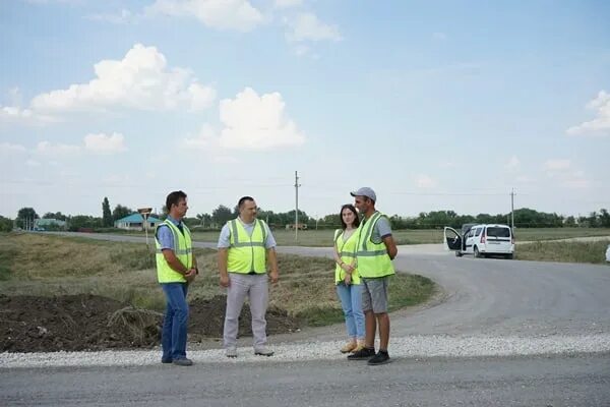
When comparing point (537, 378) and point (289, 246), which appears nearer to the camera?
point (537, 378)

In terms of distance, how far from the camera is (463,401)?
5590 mm

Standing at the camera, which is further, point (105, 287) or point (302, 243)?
point (302, 243)

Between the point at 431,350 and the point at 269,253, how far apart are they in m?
2.28

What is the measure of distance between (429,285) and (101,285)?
10.8 metres

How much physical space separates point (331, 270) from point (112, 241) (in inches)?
1389

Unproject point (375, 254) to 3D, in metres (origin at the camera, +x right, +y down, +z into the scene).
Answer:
(0.80, 0.58, 7.39)

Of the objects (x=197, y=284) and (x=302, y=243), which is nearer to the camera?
(x=197, y=284)

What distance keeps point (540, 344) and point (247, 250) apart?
387 cm

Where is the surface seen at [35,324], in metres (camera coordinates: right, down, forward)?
(-3.90, 1.74, 9.45)

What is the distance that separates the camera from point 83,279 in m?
27.0

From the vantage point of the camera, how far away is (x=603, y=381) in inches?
247

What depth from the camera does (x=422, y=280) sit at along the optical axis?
18.3 meters

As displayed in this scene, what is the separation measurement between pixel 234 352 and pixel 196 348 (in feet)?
4.12

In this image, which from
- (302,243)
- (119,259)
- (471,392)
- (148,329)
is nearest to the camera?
(471,392)

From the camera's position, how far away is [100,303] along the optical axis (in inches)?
467

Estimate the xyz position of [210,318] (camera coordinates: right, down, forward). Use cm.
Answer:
(-162, 198, 1126)

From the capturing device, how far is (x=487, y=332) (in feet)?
32.4

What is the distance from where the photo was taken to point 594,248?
3353 centimetres

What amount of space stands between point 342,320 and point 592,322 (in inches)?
171

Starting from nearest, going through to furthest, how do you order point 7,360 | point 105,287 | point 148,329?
point 7,360, point 148,329, point 105,287

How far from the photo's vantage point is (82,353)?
313 inches

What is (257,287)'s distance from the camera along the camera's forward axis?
7.89 metres
